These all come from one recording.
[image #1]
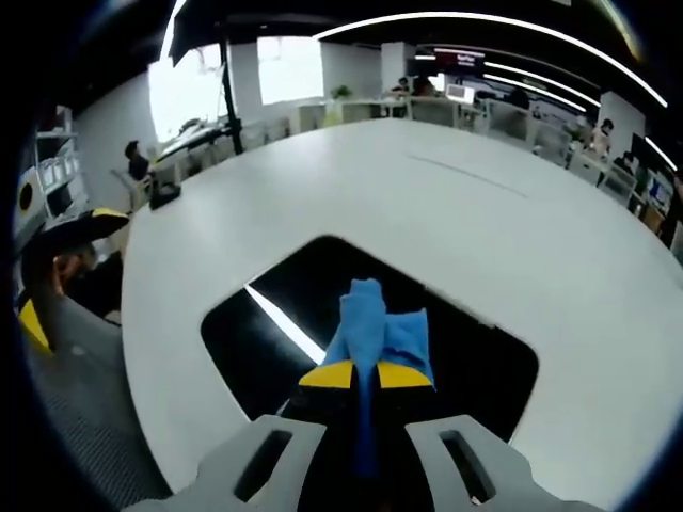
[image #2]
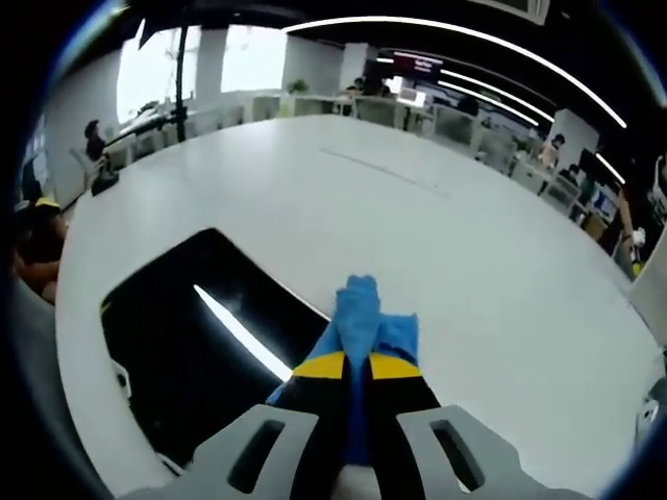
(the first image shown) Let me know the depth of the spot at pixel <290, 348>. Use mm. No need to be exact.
141 mm.
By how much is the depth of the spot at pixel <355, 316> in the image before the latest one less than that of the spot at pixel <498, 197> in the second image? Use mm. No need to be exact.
325 mm.
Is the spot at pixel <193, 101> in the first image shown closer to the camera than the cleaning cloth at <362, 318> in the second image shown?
No.
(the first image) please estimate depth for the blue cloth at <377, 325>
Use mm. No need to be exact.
121 mm.
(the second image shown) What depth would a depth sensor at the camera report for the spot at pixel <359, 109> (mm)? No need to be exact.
1740 mm.
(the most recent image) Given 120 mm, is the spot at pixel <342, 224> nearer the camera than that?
No.
